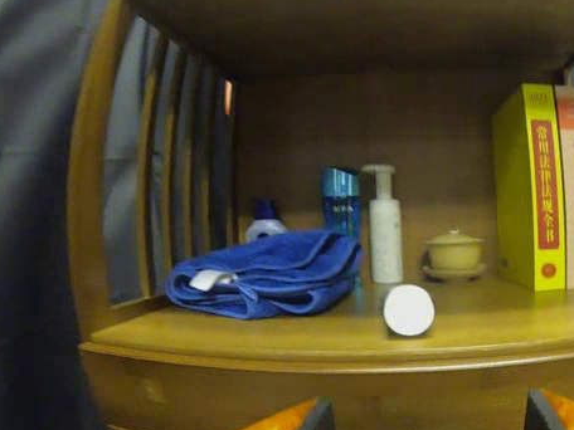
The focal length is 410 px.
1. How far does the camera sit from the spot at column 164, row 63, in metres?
0.456 m or so.
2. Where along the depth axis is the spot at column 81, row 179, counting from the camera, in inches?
Looks like 13.2 in.
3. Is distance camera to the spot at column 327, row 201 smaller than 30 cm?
No.
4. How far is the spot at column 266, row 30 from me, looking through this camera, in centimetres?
About 48.1 cm from the camera.
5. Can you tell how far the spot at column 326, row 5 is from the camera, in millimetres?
The camera is 413 mm from the spot at column 326, row 5.
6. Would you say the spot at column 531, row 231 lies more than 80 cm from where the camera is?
No.
